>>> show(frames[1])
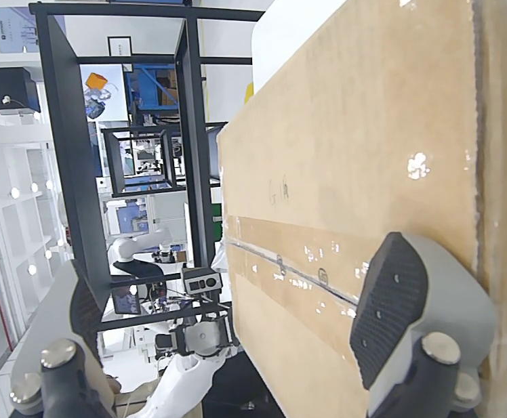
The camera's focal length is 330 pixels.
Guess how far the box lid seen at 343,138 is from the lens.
13.3 centimeters.
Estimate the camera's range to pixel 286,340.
22.7 centimeters.
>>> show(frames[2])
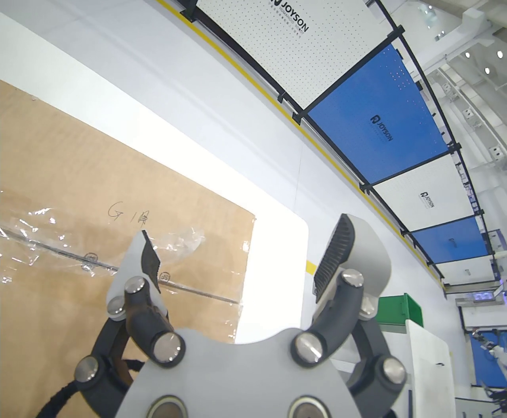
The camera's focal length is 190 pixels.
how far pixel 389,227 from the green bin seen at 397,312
193.2 centimeters.
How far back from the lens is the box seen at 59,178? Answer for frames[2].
15.7 centimeters.
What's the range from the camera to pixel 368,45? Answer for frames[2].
155.7 centimeters.
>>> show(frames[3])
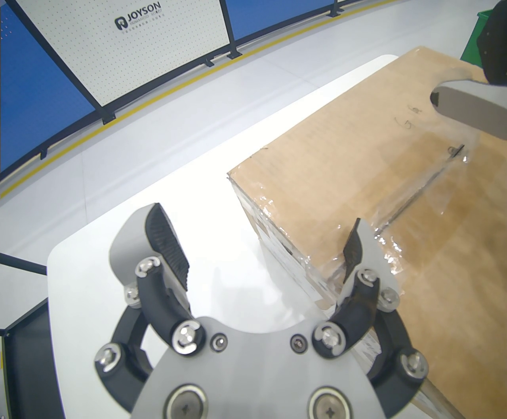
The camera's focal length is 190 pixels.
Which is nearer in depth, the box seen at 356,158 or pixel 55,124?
The box seen at 356,158.
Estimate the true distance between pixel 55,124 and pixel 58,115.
9.8 centimeters.
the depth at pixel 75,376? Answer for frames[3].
25.0 centimeters.
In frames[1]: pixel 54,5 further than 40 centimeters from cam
Yep.
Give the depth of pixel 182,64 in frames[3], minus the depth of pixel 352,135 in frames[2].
-40.5 centimeters.
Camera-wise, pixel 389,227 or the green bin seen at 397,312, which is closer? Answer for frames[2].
The green bin seen at 397,312.
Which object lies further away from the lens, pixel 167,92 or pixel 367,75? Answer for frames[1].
Pixel 167,92.
